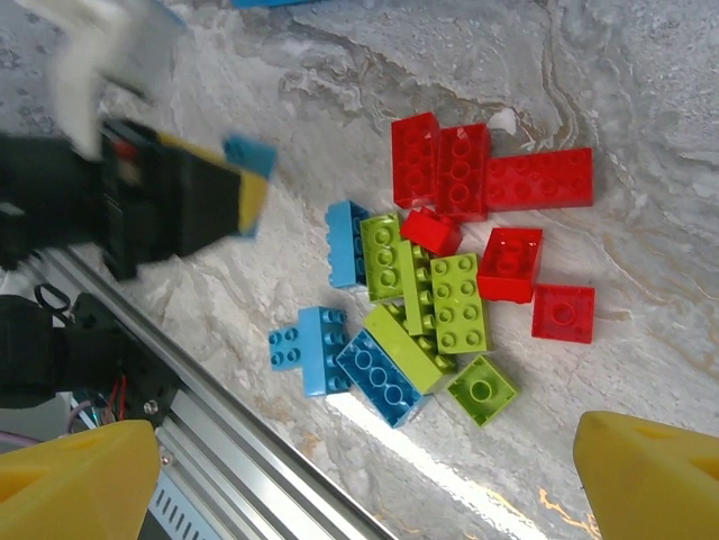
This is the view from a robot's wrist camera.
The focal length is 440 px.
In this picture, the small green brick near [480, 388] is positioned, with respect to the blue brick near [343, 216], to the right.
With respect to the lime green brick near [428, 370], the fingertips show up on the left side of the frame.
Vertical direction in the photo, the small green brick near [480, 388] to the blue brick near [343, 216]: up.
